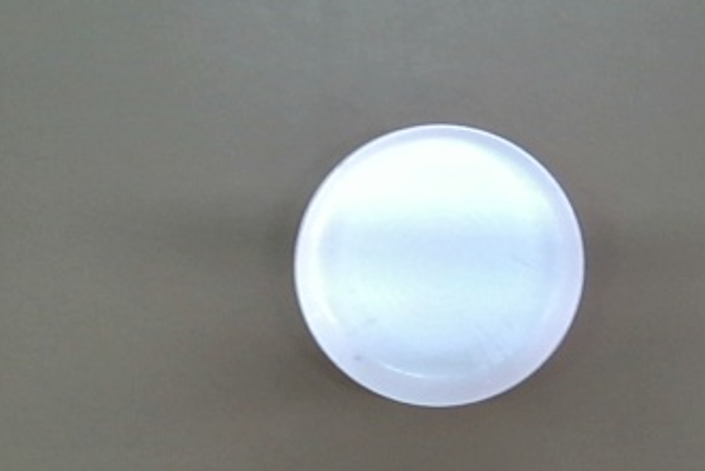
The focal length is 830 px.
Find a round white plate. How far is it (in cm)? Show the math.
Pixel: (437, 256)
Edges: (294, 266), (582, 266)
Size in pixels = 582 - 294 = 288 px
Actual size ≈ 18.4 cm
Depth = focal length * actual size / size in pixels = 830 * 18.4 / 288 = 53.0 cm
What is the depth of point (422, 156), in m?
0.521
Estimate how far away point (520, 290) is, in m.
0.541
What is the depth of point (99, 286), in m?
0.546
